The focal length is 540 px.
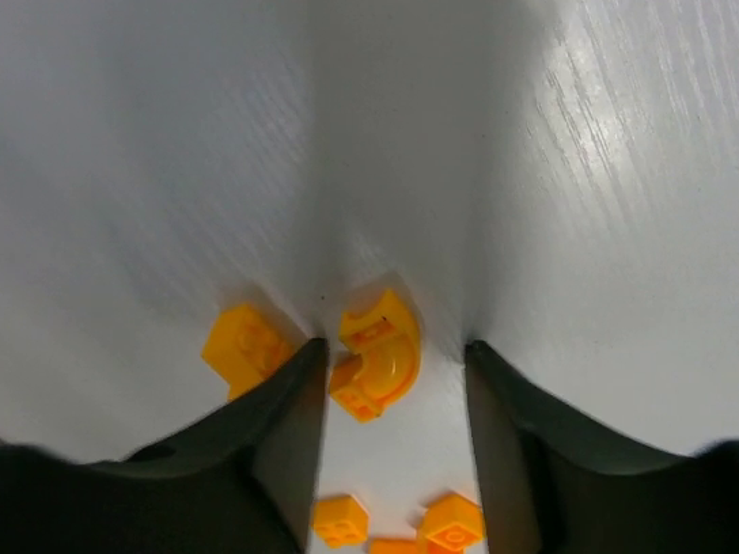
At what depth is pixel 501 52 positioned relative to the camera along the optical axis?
0.322 ft

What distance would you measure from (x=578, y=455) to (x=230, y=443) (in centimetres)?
4.8

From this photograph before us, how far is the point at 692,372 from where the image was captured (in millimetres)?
143

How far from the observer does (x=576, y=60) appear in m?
0.097

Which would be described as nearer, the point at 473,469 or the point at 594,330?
the point at 594,330

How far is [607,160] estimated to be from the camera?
0.357ft

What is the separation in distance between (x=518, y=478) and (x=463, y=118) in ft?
0.225

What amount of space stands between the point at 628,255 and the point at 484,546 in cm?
14.4

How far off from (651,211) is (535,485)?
0.252 feet

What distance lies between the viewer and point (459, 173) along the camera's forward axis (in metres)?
0.114

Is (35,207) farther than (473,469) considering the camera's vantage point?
No

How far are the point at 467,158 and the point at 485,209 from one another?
0.044ft

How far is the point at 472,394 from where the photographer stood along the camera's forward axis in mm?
125

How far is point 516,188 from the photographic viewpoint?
115 mm

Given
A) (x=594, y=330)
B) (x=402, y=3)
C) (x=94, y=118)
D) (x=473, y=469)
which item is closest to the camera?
(x=402, y=3)

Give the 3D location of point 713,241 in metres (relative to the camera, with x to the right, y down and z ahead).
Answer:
(0.080, -0.008, 0.118)

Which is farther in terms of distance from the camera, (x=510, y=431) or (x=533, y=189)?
(x=533, y=189)

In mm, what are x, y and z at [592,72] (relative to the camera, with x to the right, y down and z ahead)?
(43, -39, 98)

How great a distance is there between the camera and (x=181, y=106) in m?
0.112

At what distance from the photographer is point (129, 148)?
0.389ft

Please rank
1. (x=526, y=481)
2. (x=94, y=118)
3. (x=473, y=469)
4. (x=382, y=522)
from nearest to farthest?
1. (x=526, y=481)
2. (x=94, y=118)
3. (x=473, y=469)
4. (x=382, y=522)

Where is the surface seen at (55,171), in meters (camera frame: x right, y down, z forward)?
(-0.071, -0.024, 0.124)
